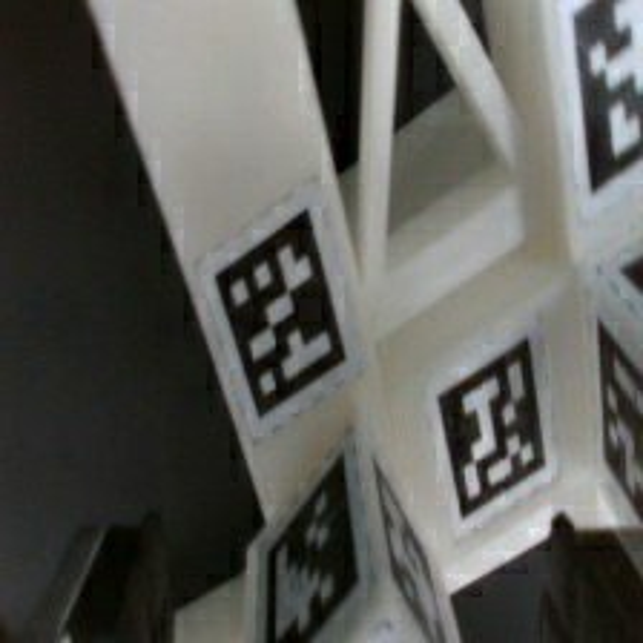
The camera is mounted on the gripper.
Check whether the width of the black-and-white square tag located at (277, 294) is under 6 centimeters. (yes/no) yes
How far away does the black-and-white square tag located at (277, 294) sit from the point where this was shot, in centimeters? 8.7 centimeters or so.
